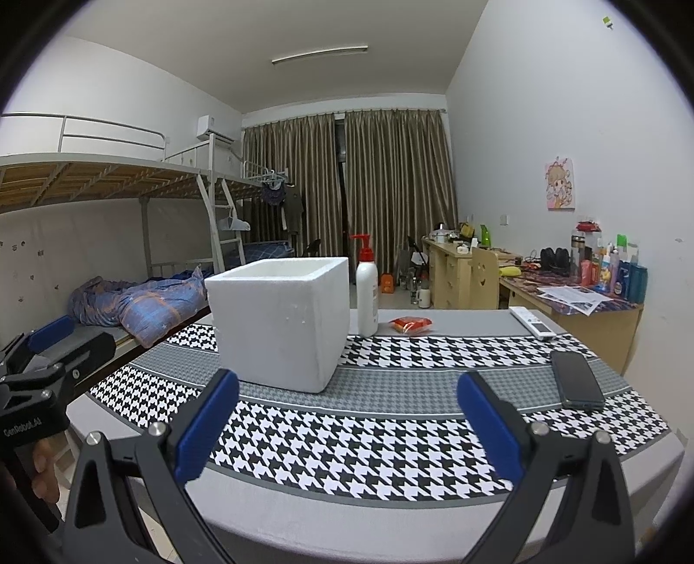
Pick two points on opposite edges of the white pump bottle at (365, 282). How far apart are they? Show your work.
True span ≈ 19.8 cm
Edge pixels: (363, 234), (369, 336)
Span in pixels = √((369 − 363)² + (336 − 234)²) = 102 px
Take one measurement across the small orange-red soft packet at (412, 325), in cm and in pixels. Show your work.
True span ≈ 7.9 cm
Edge pixels: (392, 325), (430, 325)
Span in pixels = 430 − 392 = 38 px
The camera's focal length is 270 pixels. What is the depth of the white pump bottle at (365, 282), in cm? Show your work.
Distance from the camera = focal length × true span ÷ span in pixels = 270 × 19.8 ÷ 102 = 52.4 cm
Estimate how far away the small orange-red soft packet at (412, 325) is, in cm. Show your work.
Distance from the camera = focal length × true span ÷ span in pixels = 270 × 7.9 ÷ 38 = 56.1 cm
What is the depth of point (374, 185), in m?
3.697
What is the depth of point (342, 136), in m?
3.659
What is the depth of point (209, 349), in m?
0.479
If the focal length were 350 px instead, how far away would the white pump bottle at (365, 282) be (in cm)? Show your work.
Distance from the camera = focal length × true span ÷ span in pixels = 350 × 19.8 ÷ 102 = 67.9 cm
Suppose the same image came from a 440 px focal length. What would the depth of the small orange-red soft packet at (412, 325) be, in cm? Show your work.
Distance from the camera = focal length × true span ÷ span in pixels = 440 × 7.9 ÷ 38 = 91.5 cm
